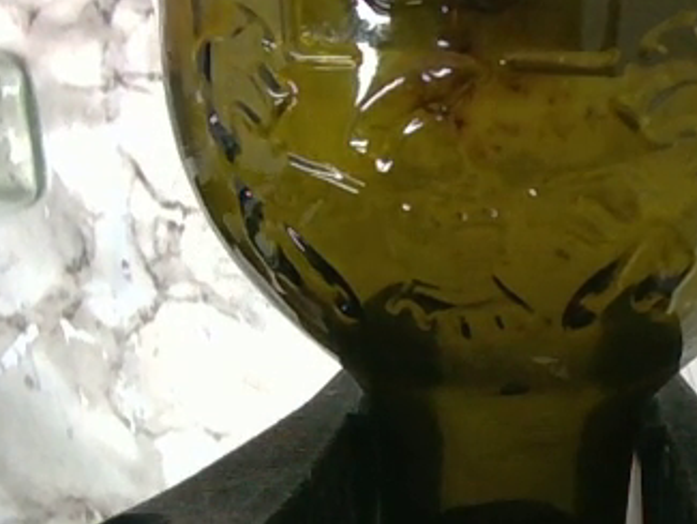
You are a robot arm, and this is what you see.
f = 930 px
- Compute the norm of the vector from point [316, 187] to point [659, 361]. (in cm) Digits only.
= 4.3
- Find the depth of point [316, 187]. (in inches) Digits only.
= 3.8
